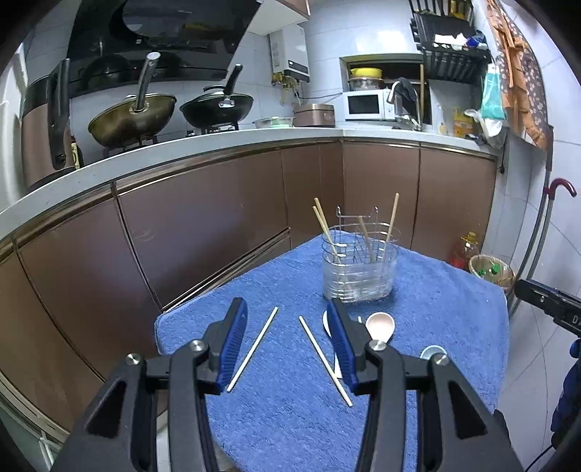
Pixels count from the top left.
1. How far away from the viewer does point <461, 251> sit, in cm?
87.9 cm.
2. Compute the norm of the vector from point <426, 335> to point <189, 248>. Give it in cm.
55.3 cm.
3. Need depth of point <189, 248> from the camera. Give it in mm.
521 mm.
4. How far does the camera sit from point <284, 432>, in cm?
20.4 cm.
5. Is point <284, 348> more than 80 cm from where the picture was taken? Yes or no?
No.
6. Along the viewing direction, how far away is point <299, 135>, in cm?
79.1 cm.
